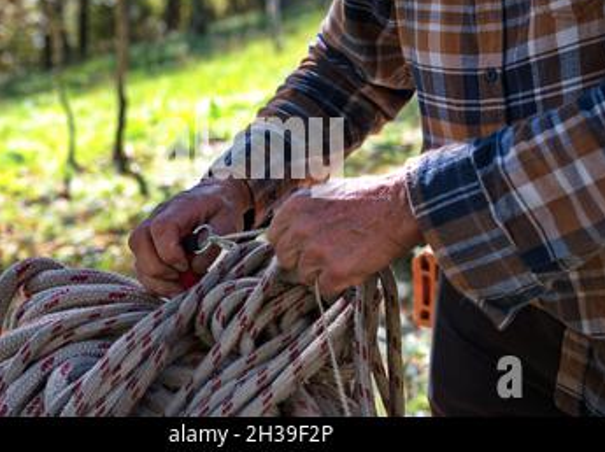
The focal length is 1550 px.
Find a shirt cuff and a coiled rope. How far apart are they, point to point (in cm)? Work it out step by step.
Shirt cuff: at (469, 233), depth ≈ 124.5 cm
Coiled rope: at (186, 342), depth ≈ 132.3 cm
Gap in the image plane ≈ 24.9 cm
Depth gap = 132.3 − 124.5 = 7.8 cm
Straight-line distance = √(gap in the image plane² + depth gap²) = √(24.9² + 7.8²) = 26.1 cm
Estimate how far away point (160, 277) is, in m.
1.435
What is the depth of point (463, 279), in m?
1.262
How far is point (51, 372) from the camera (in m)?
1.304
